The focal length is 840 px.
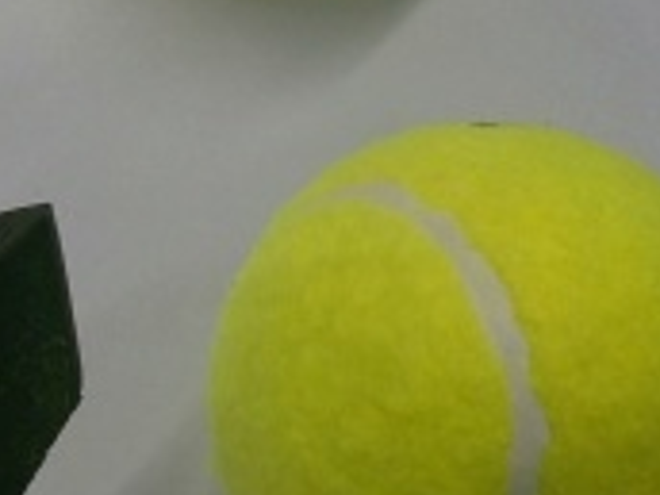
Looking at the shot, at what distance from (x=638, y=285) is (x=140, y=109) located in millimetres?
110

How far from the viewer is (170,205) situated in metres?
0.15

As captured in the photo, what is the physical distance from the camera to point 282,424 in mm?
79

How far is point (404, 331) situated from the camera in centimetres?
7.4

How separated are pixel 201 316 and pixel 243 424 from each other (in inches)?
2.30

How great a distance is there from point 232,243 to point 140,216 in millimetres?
17

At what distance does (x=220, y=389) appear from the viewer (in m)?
0.09

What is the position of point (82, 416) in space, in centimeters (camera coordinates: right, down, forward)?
(-3.9, 2.7, 13.3)

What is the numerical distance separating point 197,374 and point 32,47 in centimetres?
7.4

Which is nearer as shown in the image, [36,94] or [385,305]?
[385,305]

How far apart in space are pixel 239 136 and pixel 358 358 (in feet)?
0.30

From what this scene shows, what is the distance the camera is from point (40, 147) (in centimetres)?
15.6

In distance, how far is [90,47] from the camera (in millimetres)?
167

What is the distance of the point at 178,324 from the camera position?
141 mm

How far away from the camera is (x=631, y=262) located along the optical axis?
77mm

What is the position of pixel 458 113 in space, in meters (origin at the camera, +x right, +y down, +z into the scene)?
(0.025, -0.026, 0.164)

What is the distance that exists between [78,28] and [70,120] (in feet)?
0.07

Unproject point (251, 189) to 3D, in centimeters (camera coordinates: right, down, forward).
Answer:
(-1.4, -1.0, 15.3)

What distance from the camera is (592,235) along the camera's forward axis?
0.255 feet

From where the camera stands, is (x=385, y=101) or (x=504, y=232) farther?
(x=385, y=101)
